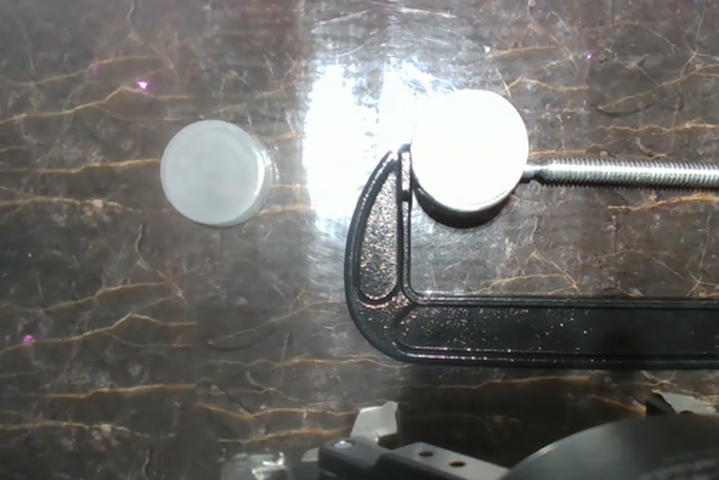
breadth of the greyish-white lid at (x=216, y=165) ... 6 centimetres
